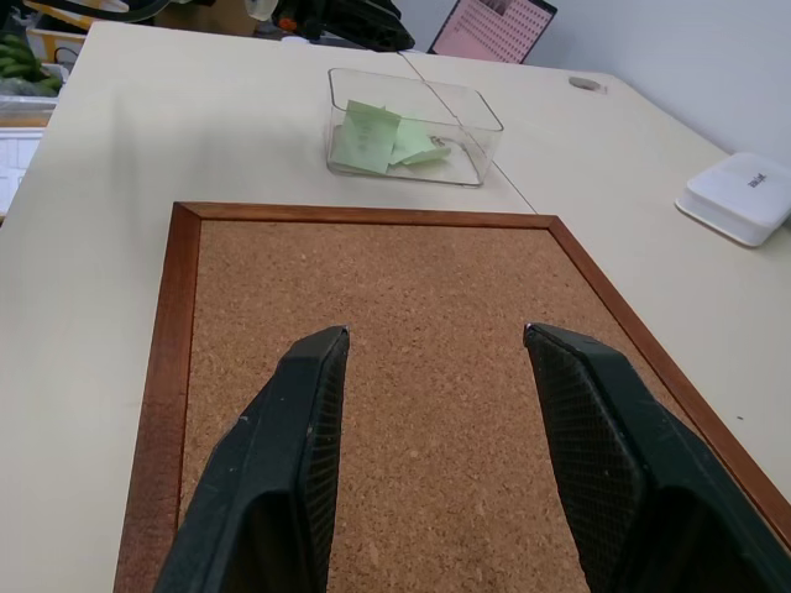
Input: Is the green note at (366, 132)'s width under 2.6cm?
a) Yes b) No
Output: b) No
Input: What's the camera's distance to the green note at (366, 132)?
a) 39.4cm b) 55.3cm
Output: a) 39.4cm
